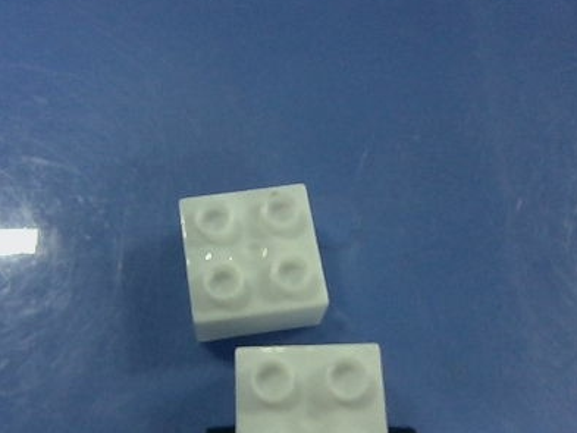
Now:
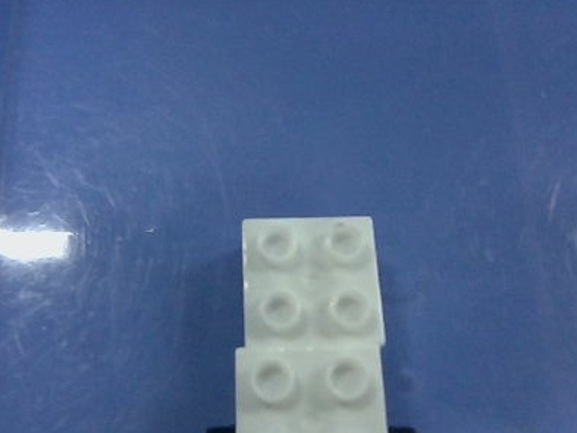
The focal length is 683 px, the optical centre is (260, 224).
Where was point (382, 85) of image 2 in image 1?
[323, 47]
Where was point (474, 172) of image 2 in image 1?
[410, 128]
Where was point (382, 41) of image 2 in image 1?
[323, 5]
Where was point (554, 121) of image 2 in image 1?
[488, 79]
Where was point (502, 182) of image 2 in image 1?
[437, 138]
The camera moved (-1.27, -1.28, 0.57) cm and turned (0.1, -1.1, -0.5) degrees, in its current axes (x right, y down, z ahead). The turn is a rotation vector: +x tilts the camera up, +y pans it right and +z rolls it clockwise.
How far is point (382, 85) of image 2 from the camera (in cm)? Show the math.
In image 1: (323, 47)
Lens distortion: small
Corrected for the turn = (323, 47) rotated by (-0.1, 1.1, 0.5) degrees = (338, 49)
Parallax in x = 338 − 382 = -44 px
Pixels from centre = 338 − 260 = 78 px
Depth = (focal length × move right − pixels from centre × move ahead) / parallax = (683 × (-1.27) − 78 × 0.57) / (-44) = (-867.41 − 44.46) / (-44) = -911.87 / (-44) = 20.7 cm
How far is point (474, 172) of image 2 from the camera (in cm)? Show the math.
In image 1: (410, 128)
Lens distortion: small
Corrected for the turn = (410, 128) rotated by (-0.1, 1.1, 0.5) degrees = (425, 130)
Parallax in x = 425 − 474 = -49 px
Pixels from centre = 425 − 260 = 165 px
Depth = (focal length × move right − pixels from centre × move ahead) / parallax = (683 × (-1.27) − 165 × 0.57) / (-49) = (-867.41 − 94.05) / (-49) = -961.46 / (-49) = 19.6 cm
